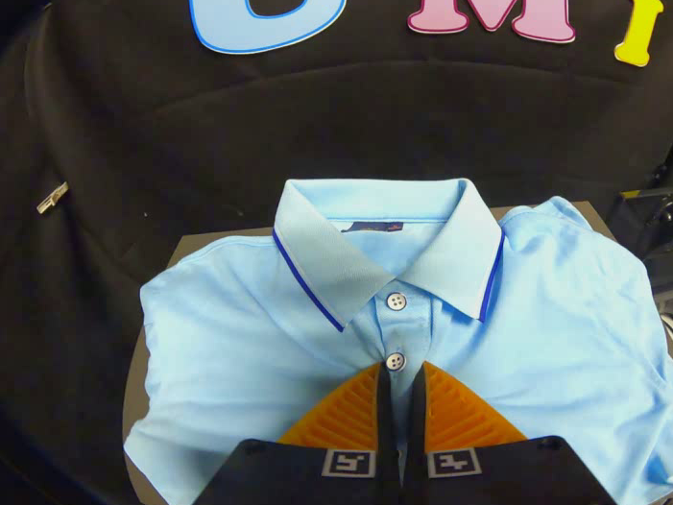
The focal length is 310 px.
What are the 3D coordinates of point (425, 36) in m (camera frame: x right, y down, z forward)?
(0.138, -0.462, 0.434)

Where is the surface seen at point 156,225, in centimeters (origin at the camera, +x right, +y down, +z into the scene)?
(-52.9, -8.1, 80.5)

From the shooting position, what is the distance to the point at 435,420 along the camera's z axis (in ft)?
0.296

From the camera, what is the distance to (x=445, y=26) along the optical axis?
0.411 metres

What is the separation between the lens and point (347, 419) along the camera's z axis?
3.80 inches

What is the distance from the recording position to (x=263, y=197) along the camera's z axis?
742 millimetres

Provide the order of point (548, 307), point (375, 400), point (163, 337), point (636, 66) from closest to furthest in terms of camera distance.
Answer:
point (375, 400) < point (548, 307) < point (163, 337) < point (636, 66)

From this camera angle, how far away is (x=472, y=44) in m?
0.435

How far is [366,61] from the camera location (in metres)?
0.486

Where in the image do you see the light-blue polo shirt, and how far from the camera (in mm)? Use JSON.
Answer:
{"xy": [553, 332], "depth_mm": 139}

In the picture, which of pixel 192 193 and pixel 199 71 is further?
pixel 192 193

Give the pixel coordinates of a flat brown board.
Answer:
(198, 244)

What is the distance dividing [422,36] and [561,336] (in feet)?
1.956

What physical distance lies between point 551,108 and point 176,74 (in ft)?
2.708

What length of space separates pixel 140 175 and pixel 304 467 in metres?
0.835

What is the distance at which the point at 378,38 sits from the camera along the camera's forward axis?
0.446 meters

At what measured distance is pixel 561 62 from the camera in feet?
1.390

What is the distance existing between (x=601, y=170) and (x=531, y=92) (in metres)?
0.389

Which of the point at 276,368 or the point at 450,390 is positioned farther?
the point at 276,368
